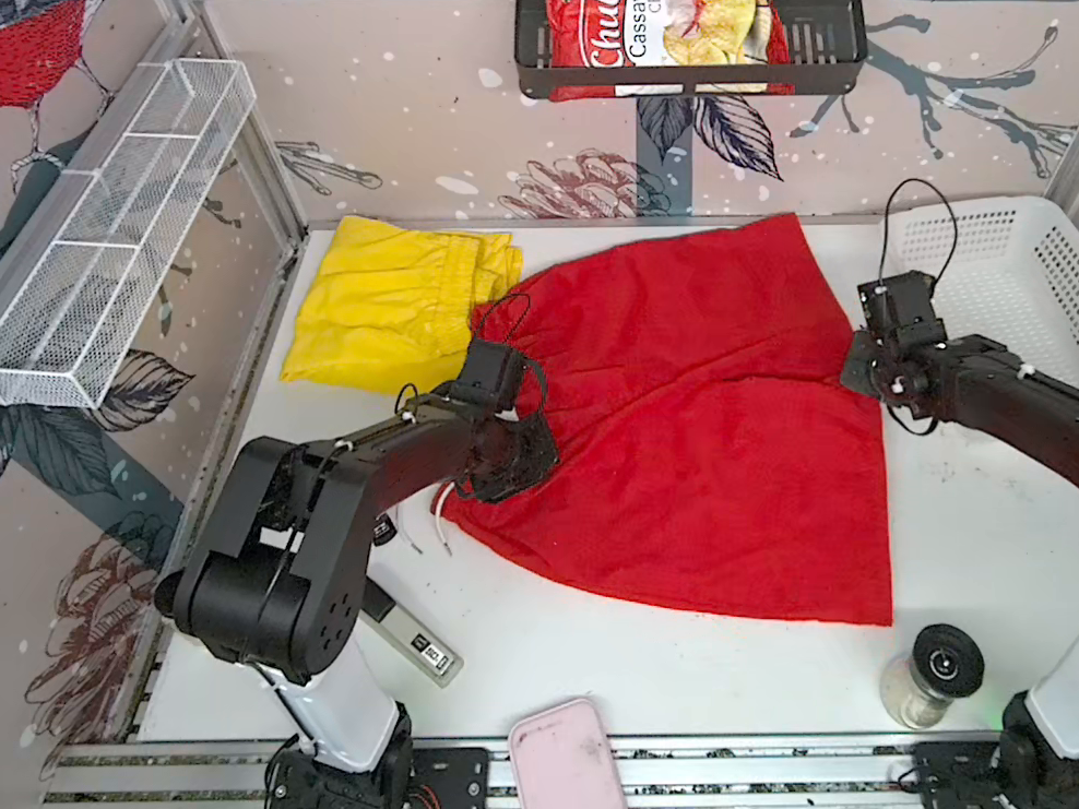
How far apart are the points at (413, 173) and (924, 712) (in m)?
0.973
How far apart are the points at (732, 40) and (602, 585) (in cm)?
63.0
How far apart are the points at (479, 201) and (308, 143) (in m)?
0.267
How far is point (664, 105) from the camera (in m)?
1.149
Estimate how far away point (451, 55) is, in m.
1.074
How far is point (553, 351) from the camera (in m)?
1.056
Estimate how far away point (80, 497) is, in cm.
81.3
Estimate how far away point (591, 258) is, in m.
1.193
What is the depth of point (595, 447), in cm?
95.9
